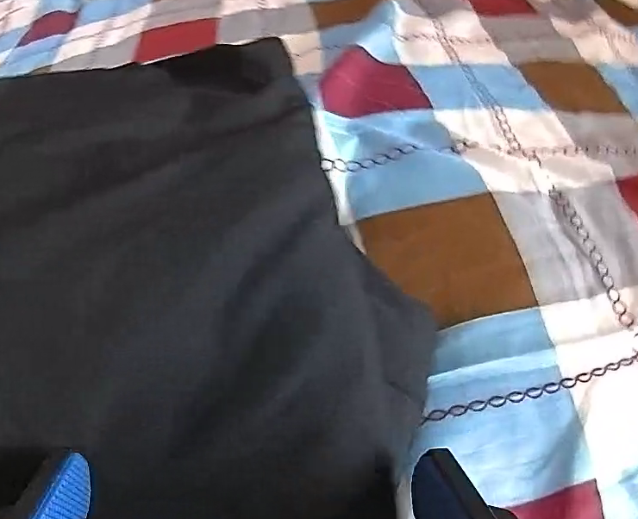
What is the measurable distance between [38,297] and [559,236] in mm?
225

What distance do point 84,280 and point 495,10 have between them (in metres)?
0.44

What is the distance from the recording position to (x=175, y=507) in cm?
10.2

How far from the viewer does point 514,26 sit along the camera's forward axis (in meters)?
0.40

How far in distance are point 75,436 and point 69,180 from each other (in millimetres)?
88

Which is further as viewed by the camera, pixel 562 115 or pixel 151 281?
pixel 562 115

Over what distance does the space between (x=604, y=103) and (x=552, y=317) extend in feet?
0.67

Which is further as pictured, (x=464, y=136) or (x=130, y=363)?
(x=464, y=136)

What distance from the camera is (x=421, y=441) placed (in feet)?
0.58

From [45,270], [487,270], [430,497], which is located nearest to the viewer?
[430,497]

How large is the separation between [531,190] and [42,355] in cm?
24.1

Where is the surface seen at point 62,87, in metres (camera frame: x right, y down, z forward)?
(-0.112, -0.081, 0.210)

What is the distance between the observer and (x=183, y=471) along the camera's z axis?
0.11 metres

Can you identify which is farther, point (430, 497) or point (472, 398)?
point (472, 398)

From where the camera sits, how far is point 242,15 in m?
0.44

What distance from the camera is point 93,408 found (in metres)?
0.11

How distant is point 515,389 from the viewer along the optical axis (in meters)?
0.19

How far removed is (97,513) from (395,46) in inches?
14.24

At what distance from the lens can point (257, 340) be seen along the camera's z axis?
0.13m

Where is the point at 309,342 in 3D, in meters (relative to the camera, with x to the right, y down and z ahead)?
(-0.002, 0.020, 0.128)

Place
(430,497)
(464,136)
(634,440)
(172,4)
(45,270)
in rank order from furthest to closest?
(172,4) → (464,136) → (634,440) → (45,270) → (430,497)

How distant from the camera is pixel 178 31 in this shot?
431mm

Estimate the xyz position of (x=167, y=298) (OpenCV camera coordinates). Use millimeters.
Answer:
(-38, 10, 130)
